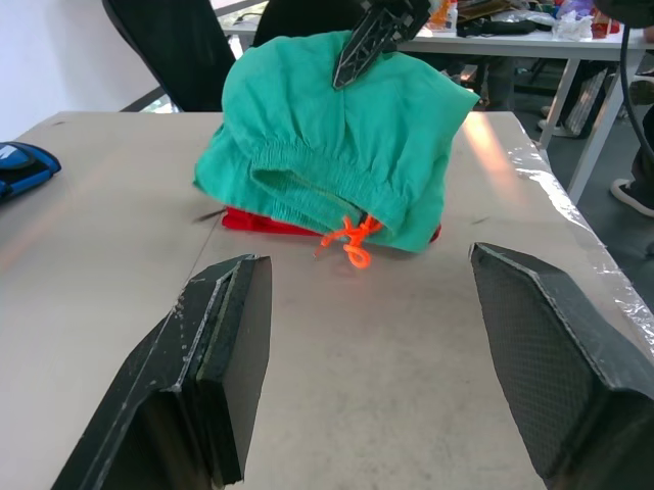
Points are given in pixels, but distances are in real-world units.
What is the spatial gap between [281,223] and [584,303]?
1.150 ft

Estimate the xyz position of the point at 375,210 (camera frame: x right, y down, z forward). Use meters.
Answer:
(0.040, -0.027, 0.332)

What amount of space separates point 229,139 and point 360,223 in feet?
0.44

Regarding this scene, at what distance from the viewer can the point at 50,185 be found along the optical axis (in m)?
0.52

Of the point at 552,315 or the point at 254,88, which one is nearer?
the point at 552,315

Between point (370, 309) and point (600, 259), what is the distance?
22.6 centimetres

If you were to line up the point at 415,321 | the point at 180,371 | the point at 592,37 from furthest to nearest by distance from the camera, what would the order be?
the point at 592,37
the point at 415,321
the point at 180,371

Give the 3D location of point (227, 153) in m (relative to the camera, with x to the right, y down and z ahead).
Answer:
(-0.087, -0.079, 0.353)

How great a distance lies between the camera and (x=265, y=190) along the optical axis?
35.1cm

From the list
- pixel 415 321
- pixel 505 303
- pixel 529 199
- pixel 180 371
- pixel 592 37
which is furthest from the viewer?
pixel 592 37

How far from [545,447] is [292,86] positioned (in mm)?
311

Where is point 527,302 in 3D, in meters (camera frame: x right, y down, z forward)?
(0.036, 0.011, 0.071)

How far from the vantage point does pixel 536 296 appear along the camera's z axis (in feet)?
0.23

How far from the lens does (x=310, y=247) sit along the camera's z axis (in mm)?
389

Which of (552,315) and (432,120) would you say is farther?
(432,120)

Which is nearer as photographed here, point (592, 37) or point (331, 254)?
point (331, 254)

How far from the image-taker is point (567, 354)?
0.06m

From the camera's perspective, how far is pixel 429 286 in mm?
346

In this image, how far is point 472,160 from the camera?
1.733 feet

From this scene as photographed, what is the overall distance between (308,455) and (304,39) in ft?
1.03

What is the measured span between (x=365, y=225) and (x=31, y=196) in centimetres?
43.7

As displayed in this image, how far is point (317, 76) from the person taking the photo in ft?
1.07

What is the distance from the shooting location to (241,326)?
0.218 feet
